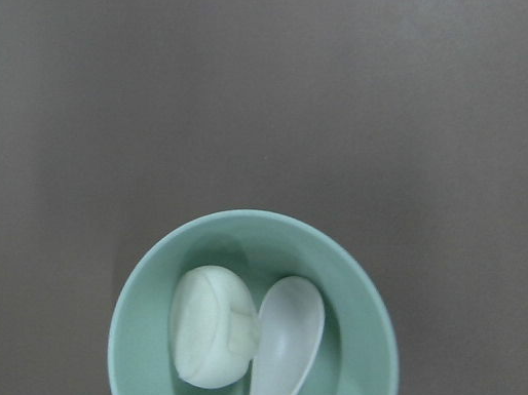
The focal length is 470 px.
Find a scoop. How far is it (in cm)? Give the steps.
Pixel: (293, 315)
Edges: (260, 340), (317, 348)
Apparent size = sqrt((317 - 260)^2 + (348 - 340)^2) = 58 px
Actual size: about 3.1 cm
Distance = focal length * actual size / apparent size = 470 * 3.1 / 58 = 25.1 cm
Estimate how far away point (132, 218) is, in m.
0.304
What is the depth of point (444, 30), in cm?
28.4
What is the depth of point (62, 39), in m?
0.343
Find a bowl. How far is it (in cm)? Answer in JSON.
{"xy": [265, 246], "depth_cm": 25.0}
